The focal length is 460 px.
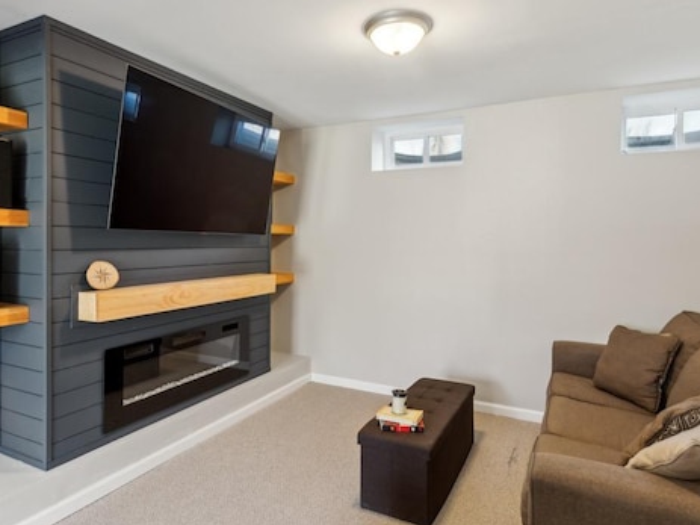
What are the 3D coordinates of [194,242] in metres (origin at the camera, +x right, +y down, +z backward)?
(-1.15, -0.15, -3.32)

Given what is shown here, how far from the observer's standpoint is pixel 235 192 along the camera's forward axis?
10.9 feet

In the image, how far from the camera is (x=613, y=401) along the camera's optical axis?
2.73 metres

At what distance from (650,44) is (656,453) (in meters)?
2.26

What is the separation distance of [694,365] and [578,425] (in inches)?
25.2

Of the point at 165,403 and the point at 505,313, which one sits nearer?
the point at 165,403

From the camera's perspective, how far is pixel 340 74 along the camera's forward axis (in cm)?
309

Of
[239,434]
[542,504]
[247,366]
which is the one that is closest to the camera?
[542,504]

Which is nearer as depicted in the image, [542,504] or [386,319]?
[542,504]

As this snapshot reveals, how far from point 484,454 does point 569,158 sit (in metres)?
2.24

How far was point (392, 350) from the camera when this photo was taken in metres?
4.26

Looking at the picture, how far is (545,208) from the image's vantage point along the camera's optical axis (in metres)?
3.66

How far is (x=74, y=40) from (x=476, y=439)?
355cm

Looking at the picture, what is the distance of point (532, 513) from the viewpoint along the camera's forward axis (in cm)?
155

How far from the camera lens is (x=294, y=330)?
4694mm

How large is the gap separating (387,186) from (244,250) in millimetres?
1414

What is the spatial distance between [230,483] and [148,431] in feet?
2.02

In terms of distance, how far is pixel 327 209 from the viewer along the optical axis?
4.48 meters

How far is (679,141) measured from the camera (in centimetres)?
344

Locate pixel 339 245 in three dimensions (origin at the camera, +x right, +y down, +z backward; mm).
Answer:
(-112, -163, -4435)

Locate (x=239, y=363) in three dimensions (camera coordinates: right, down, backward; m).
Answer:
(-0.93, 0.84, -3.83)

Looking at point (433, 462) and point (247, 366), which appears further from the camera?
point (247, 366)

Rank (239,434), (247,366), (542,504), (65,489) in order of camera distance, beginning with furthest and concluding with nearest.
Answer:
1. (247,366)
2. (239,434)
3. (65,489)
4. (542,504)
